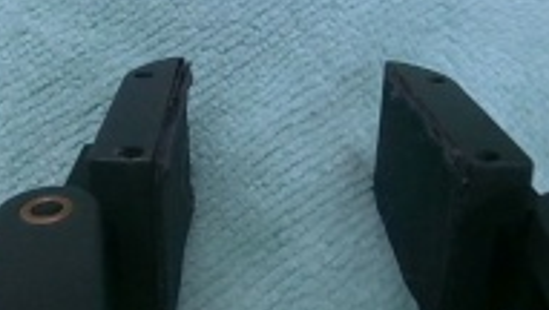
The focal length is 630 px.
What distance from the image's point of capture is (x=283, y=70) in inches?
4.35

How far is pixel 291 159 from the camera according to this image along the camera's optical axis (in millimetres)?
103

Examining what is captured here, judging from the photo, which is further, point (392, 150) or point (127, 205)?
point (392, 150)

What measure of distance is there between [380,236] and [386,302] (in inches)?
0.40

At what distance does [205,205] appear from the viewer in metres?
0.099

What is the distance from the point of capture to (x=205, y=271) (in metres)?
0.095

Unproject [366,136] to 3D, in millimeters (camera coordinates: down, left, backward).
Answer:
(-3, -16, -108)

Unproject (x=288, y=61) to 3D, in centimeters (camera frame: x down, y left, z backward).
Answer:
(-1.7, -0.2, -11.2)

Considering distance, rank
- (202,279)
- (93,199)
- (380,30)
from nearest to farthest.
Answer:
(93,199) → (202,279) → (380,30)

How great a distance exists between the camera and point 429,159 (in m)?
0.082

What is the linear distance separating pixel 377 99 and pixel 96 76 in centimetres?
4.9

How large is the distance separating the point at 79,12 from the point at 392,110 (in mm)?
57

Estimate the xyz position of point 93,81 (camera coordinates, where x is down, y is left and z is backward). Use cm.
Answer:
(-1.2, 3.1, -10.4)

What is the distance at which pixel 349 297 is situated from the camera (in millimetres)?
96

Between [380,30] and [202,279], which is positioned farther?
[380,30]

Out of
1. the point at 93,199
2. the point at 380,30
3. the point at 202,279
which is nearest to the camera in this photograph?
the point at 93,199

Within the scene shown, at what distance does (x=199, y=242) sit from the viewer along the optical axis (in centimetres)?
9.6

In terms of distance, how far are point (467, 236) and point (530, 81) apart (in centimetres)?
5.8

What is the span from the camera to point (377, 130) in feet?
0.356

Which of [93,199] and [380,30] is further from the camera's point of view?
[380,30]

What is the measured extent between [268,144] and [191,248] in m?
0.021

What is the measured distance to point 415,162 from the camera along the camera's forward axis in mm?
86

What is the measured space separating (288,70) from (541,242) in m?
0.054
